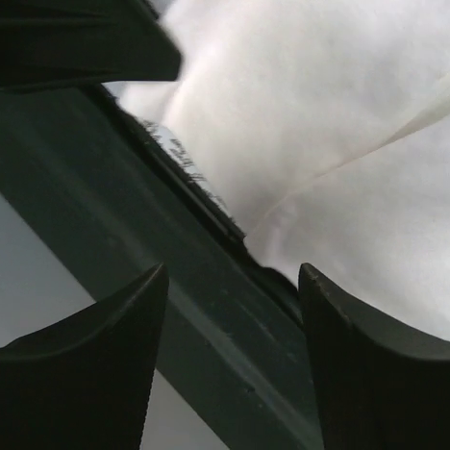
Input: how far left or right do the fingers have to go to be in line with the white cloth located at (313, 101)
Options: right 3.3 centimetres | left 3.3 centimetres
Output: right 3.3 centimetres
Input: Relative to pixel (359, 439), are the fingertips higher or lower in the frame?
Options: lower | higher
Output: higher
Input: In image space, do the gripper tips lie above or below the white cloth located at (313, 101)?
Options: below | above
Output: below
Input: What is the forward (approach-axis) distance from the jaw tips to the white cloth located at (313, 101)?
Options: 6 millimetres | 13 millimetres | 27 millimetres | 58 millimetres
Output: 58 millimetres
